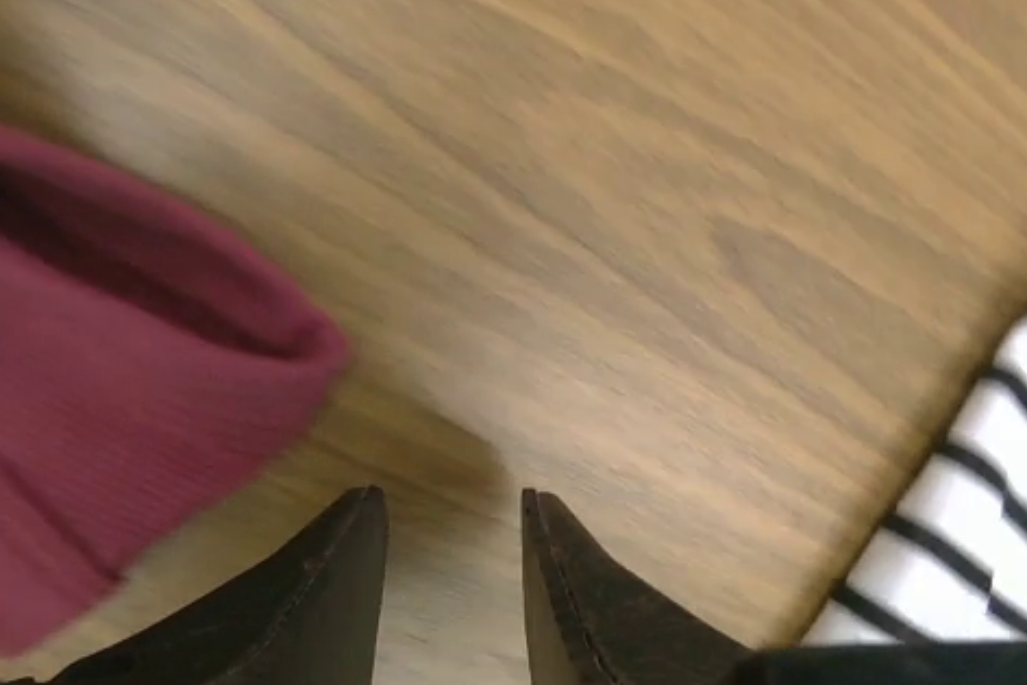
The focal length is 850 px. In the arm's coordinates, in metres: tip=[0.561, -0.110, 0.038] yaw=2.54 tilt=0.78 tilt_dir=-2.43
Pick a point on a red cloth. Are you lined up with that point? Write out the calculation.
Red cloth: at (40, 359)
Where the gripper would land, going straight down: (440, 496)
Gap right in the picture ≈ -0.062 m
Gap up in the picture ≈ 0.028 m
Picture right, in the arm's axes = (cos(yaw), sin(yaw)) = (cos(2.54), sin(2.54)) = (-0.824, 0.566)
Picture up, in the arm's axes = (-sin(yaw), cos(yaw)) = (-0.566, -0.824)
Move = gap right × picture right + gap up × picture up = -0.062 × (-0.824, 0.566) + 0.028 × (-0.566, -0.824) = (0.035, -0.058) m
New position = tip + move = (0.561, -0.110) + (0.035, -0.058) = (0.596, -0.168) m
Length of the move = √(0.035² + (-0.058)²) = 0.068 m
Lined up (within 0.02 m)? 0.068 ≥ 0.02, so no
